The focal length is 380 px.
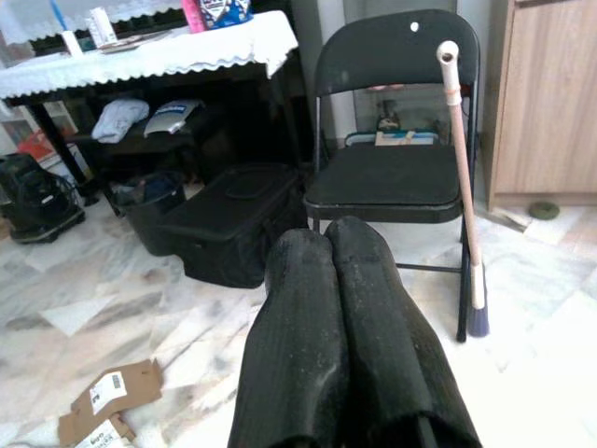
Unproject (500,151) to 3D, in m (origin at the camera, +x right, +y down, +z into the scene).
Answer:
(0.671, -0.245, 1.280)

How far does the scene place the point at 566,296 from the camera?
105.6 cm

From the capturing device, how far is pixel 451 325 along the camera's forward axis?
1.048 m

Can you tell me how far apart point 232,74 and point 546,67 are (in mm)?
981

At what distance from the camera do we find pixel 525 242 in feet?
4.123

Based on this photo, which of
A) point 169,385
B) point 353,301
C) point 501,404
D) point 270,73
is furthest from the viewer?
point 270,73

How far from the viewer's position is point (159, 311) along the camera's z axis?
4.405 ft

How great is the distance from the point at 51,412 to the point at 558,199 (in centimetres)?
177.5

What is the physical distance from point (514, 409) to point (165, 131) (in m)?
1.394

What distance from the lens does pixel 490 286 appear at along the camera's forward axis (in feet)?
3.720

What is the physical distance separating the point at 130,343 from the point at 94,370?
0.124m

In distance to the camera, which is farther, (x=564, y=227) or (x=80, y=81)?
(x=80, y=81)

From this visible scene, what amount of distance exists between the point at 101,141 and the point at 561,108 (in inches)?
65.72

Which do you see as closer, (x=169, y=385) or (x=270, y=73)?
(x=169, y=385)

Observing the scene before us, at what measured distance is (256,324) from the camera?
70 millimetres

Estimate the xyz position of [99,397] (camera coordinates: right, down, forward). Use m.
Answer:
(-0.573, 0.489, 1.071)

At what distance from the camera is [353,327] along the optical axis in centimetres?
6.3

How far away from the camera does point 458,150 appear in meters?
0.716

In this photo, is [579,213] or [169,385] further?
[579,213]

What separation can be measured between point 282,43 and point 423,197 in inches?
32.55

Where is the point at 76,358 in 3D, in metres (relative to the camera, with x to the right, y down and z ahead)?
(-0.755, 0.451, 1.269)

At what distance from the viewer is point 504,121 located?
1.222 m

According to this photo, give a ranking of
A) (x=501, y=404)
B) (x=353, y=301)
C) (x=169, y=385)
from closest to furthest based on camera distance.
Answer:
(x=353, y=301) < (x=501, y=404) < (x=169, y=385)
